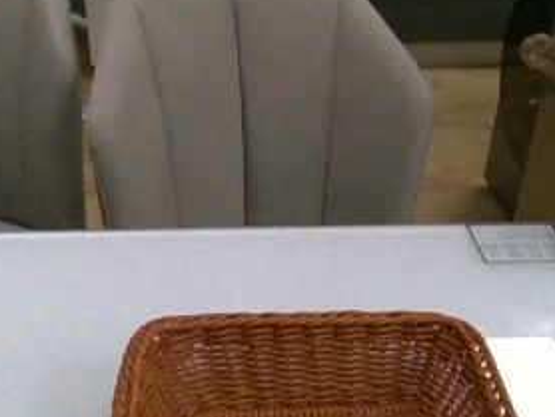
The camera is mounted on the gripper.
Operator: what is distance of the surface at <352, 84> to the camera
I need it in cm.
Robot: 107.7 cm
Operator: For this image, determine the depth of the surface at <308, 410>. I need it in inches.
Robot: 22.6 in
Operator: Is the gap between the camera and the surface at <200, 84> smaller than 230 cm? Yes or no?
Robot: yes
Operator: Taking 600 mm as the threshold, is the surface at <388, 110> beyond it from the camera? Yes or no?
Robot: yes
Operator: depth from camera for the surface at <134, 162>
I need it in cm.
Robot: 102.5 cm
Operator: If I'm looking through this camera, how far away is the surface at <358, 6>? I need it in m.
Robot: 1.062 m
